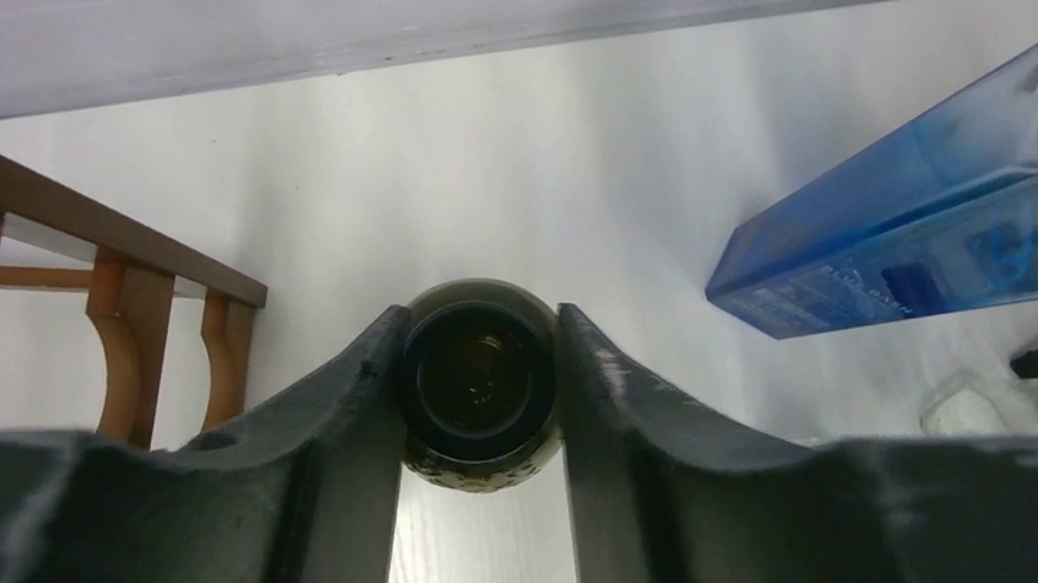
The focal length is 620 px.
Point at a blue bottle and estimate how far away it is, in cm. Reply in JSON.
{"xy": [939, 227], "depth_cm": 20.9}
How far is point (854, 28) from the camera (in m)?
0.46
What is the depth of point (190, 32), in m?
0.40
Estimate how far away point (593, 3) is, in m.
0.45
